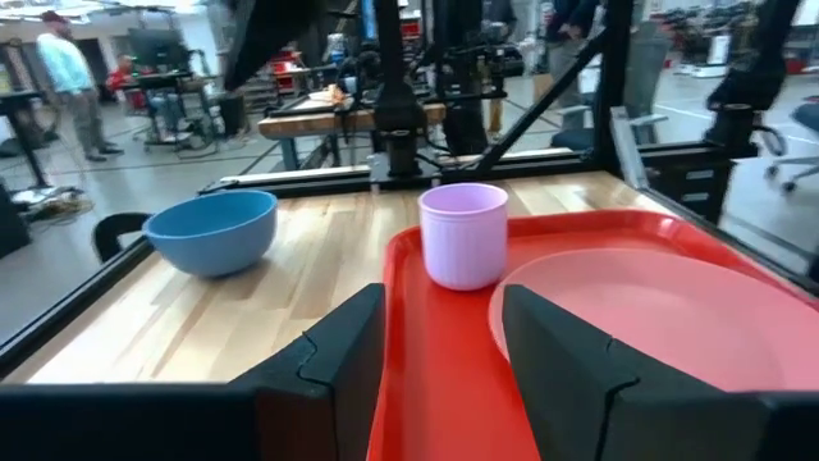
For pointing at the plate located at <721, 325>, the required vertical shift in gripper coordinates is down.
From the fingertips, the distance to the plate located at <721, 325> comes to 34.1 cm.
